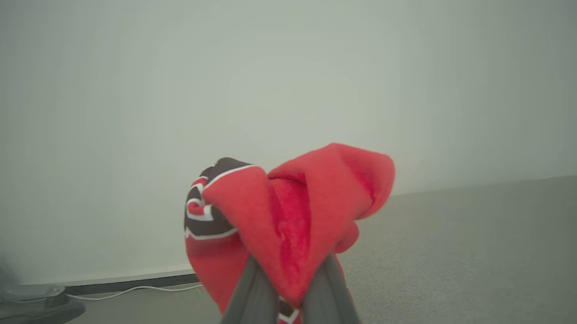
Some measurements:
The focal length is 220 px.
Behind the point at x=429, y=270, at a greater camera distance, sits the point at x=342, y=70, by 28.2 cm.
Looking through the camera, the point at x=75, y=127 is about 59.7 cm away.
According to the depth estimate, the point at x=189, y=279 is 82.5 cm from the camera.
